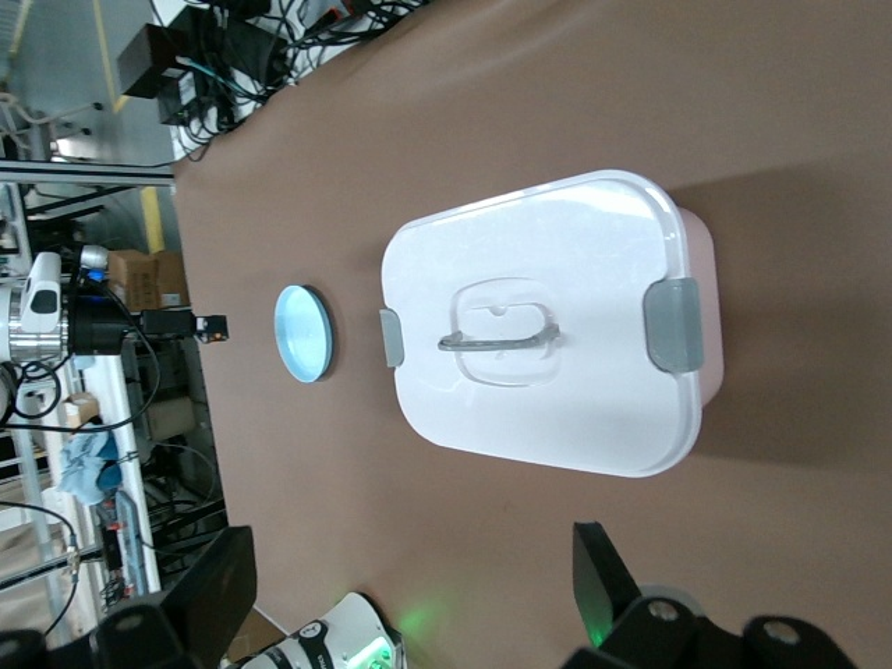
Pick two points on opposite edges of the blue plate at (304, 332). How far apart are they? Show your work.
Physical size ≈ 18.8 cm
Edges: (304, 286), (304, 382)
Size in pixels = 382 − 286 = 96 px
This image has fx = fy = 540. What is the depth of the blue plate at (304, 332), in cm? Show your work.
Depth = focal length × physical size / size in pixels = 540 × 18.8 / 96 = 105.8 cm
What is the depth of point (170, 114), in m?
1.255
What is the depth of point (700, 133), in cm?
48.4
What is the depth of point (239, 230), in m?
1.173
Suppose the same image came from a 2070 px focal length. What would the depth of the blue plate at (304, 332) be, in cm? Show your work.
Depth = focal length × physical size / size in pixels = 2070 × 18.8 / 96 = 405.4 cm
